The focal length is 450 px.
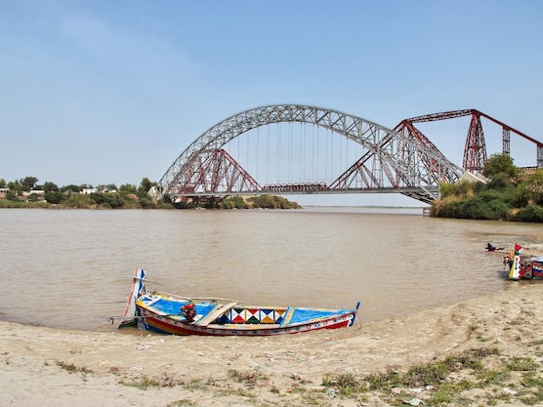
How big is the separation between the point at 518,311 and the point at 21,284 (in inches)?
535

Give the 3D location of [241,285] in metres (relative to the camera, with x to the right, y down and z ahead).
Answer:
(-0.91, 2.52, 13.86)

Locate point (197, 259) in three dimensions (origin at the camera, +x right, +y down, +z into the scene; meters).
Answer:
(-3.25, 2.46, 19.98)

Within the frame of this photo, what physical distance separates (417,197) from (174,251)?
173ft

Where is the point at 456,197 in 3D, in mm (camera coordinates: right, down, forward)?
(23575, -735, 57491)

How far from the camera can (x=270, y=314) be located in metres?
9.14

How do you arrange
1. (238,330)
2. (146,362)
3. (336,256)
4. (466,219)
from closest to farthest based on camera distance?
(146,362) < (238,330) < (336,256) < (466,219)

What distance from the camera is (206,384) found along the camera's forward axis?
5.44m

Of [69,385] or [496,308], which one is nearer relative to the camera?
[69,385]

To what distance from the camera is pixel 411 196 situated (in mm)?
68782

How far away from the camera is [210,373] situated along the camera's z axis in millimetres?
5937

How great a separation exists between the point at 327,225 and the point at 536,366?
3910 centimetres

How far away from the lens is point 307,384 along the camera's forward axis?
547 cm

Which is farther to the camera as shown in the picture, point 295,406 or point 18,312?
point 18,312

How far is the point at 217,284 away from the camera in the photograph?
14.1 meters

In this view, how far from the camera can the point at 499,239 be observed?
90.3ft

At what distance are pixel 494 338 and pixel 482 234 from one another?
87.2ft

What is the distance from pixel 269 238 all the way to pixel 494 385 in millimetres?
25414

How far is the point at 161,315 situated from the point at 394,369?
4.84 m

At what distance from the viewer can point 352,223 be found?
1866 inches

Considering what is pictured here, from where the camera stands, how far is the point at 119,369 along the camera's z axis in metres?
6.08

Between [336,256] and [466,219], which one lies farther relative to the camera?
[466,219]

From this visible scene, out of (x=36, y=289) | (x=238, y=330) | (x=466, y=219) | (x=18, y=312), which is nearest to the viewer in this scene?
(x=238, y=330)
